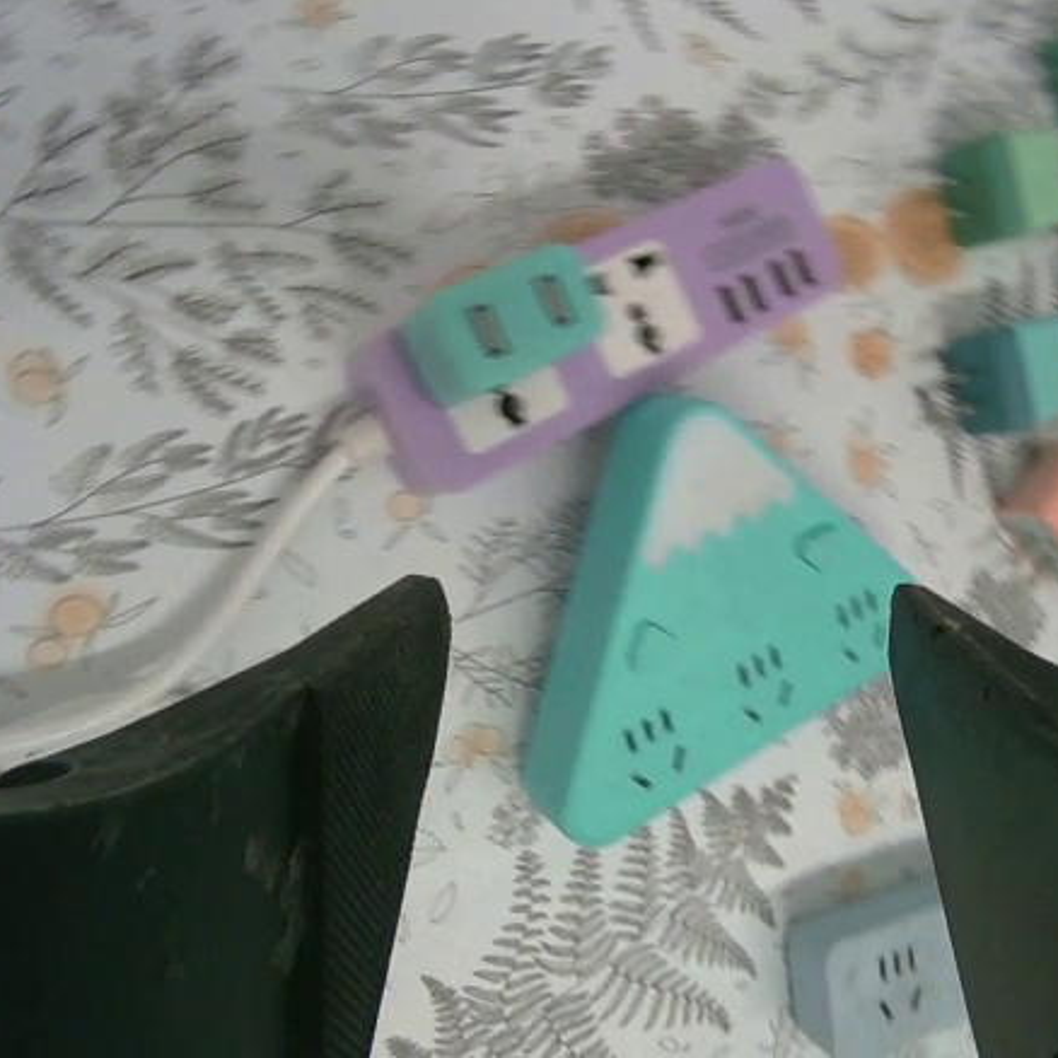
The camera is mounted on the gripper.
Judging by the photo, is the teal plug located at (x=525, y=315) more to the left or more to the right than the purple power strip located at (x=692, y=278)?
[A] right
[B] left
[B] left

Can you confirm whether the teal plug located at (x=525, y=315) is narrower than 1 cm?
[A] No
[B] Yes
[A] No

